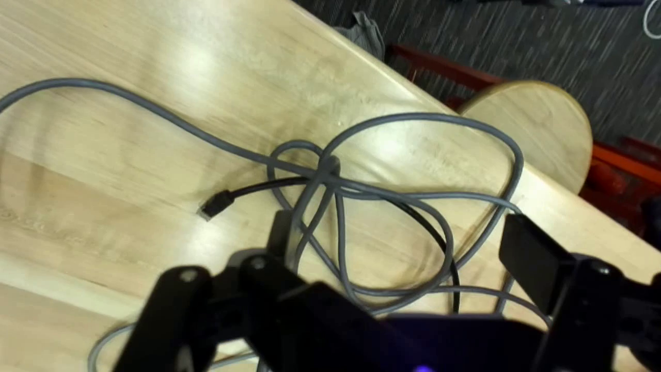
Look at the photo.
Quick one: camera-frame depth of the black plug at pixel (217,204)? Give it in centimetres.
28
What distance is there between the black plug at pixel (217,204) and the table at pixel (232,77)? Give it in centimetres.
9
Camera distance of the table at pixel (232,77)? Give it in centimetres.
26
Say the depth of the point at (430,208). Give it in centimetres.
31
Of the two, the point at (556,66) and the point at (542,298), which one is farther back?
point at (556,66)
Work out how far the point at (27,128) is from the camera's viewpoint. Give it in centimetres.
25
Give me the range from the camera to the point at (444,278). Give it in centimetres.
35
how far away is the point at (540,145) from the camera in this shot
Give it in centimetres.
69
